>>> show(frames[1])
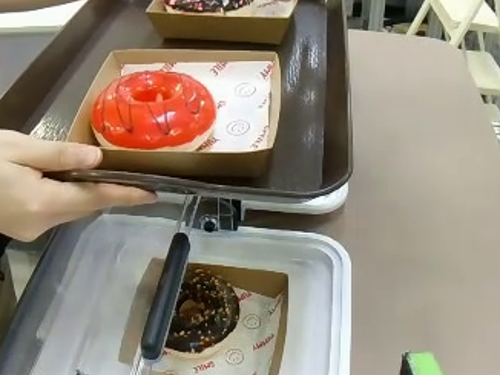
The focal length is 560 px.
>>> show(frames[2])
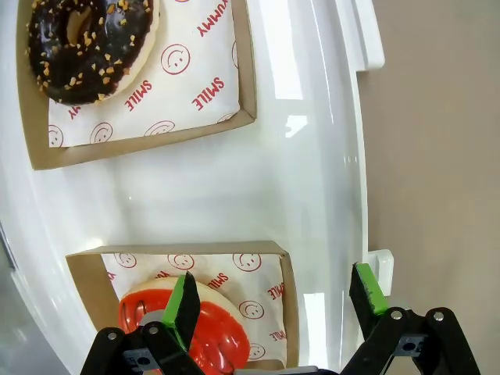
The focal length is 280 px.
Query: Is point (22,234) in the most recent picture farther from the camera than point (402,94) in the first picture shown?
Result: no
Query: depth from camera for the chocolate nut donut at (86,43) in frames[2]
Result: about 11.2cm
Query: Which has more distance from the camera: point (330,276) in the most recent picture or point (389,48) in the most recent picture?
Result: point (330,276) in the most recent picture
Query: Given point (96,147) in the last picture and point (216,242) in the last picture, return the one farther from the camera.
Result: point (216,242) in the last picture
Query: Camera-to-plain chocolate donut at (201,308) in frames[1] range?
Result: about 51.8cm
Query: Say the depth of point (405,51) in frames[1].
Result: about 101.1cm
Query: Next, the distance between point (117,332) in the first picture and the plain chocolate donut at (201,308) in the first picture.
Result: about 8.9cm
